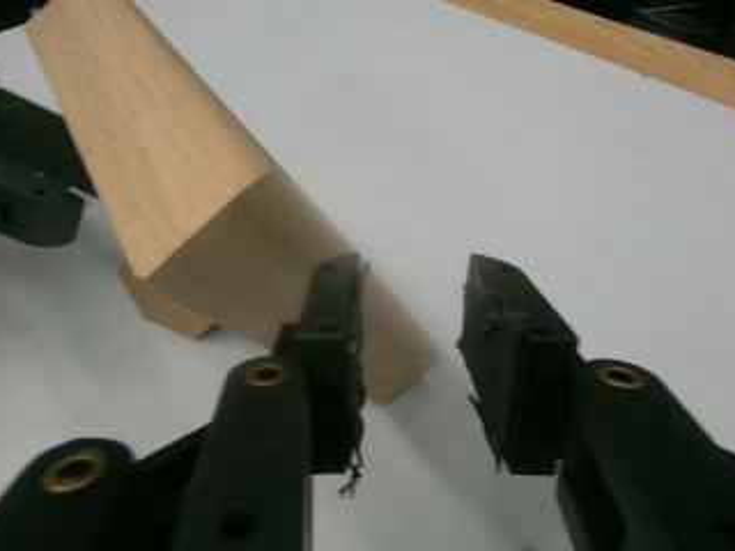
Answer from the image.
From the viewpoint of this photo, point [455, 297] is 21 cm away.
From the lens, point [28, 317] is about 22 cm away.
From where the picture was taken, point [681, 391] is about 18 cm away.
